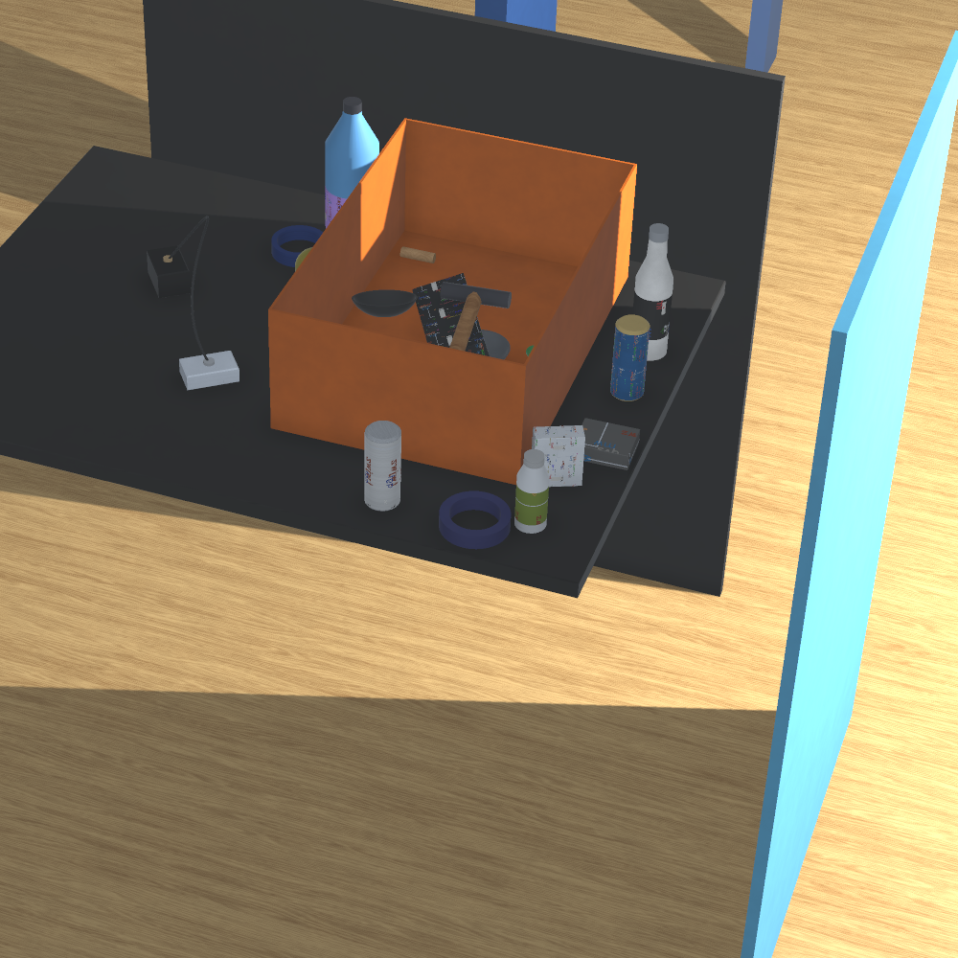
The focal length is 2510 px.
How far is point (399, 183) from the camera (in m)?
4.198
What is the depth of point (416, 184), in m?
4.228
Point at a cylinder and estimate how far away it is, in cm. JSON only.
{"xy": [418, 255], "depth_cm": 420.8}
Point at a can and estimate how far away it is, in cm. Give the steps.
Pixel: (629, 357)
Edge pixels: (626, 401), (633, 315)
Apparent span = sqrt((633 - 626)**2 + (401 - 315)**2) = 86 px
Physical span ~ 14.0 cm
Depth = focal length * physical span / apparent span = 2510 * 14.0 / 86 = 408.6 cm
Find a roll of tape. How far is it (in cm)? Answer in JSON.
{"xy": [291, 236], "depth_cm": 425.5}
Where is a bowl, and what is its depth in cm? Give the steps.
Pixel: (384, 302)
Edge pixels: (354, 303), (414, 303)
Apparent span = 414 - 354 = 60 px
Physical span ~ 9.4 cm
Depth = focal length * physical span / apparent span = 2510 * 9.4 / 60 = 393.2 cm
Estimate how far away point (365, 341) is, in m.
3.687
